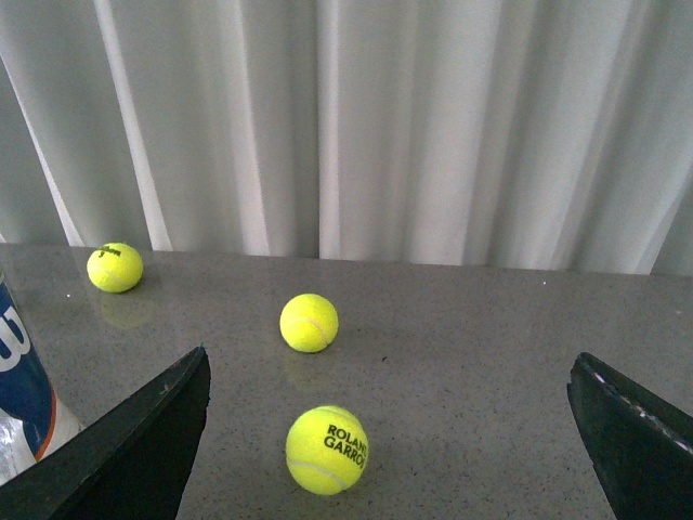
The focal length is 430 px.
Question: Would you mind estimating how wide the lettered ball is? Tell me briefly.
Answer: Roughly 66 millimeters.

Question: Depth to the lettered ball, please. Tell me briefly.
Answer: Somewhere near 330 millimeters.

